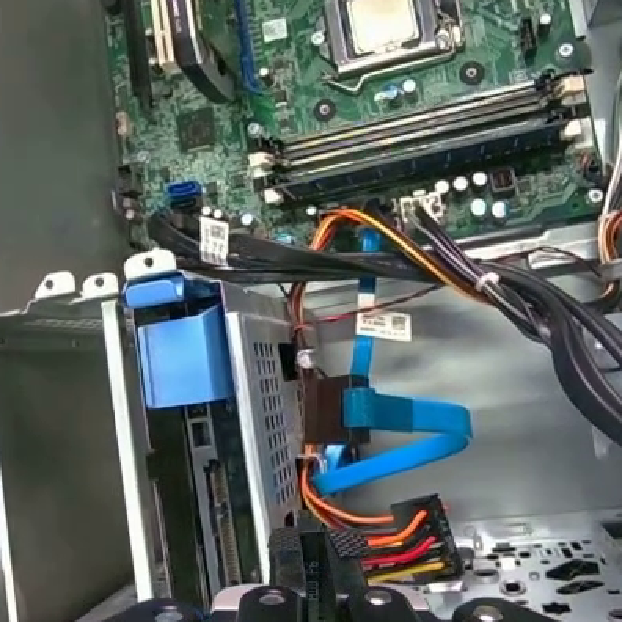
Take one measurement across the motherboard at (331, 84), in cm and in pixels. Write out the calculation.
True span ≈ 24.8 cm
Edge pixels: (114, 89), (584, 80)
Apparent span = √((584 − 114)² + (89 − 80)²) = 470 px
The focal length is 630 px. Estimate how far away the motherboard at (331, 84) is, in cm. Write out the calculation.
Depth = focal length × true span ÷ apparent span = 630 × 24.8 ÷ 470 = 33.2 cm
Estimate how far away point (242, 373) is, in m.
0.20
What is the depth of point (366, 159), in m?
0.32
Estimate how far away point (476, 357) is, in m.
0.32
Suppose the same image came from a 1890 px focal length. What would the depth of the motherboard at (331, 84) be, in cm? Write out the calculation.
Depth = focal length × true span ÷ apparent span = 1890 × 24.8 ÷ 470 = 99.7 cm
